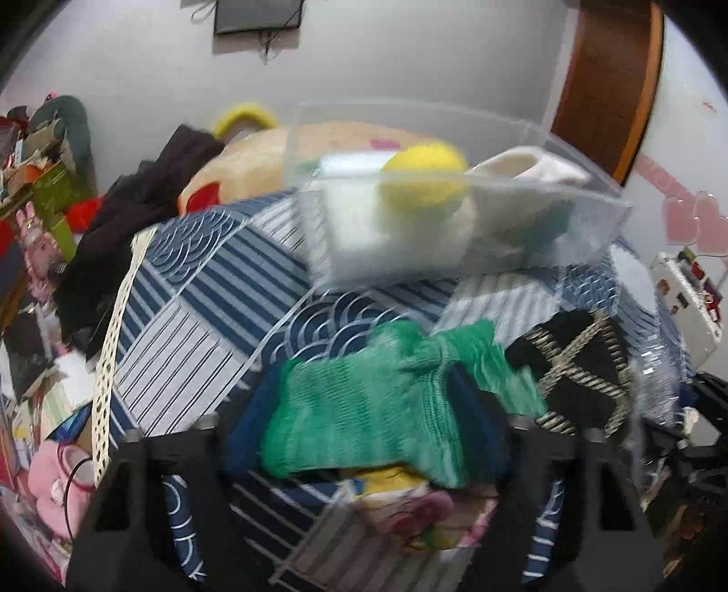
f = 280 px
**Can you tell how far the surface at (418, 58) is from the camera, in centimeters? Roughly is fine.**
108 cm

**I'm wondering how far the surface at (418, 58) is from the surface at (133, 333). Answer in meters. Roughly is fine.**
1.66 m

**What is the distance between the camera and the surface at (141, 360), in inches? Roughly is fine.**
5 in

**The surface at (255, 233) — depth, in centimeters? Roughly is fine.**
18 cm

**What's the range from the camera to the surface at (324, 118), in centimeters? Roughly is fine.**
20 cm

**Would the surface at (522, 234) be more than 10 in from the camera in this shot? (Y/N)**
N

